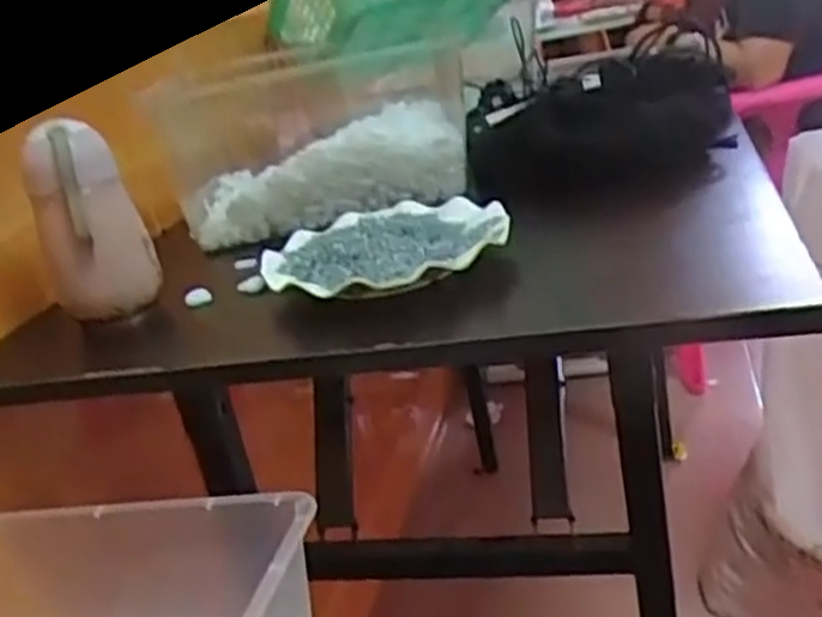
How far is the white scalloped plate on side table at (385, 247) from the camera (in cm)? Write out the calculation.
Opposite edges: (260, 274), (509, 222)
Real span ≈ 19.1 cm
Span in pixels = √((509 - 260)² + (274 - 222)²) = 254 px
Focal length ≈ 910 px
Distance = focal length × real span / span in pixels = 910 × 19.1 / 254 = 68.4 cm
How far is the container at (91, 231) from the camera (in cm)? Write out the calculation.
Opposite edges: (54, 118), (119, 317)
Real span ≈ 15.5 cm
Span in pixels = √((119 - 54)² + (317 - 118)²) = 209 px
Distance = focal length × real span / span in pixels = 910 × 15.5 / 209 = 67.5 cm
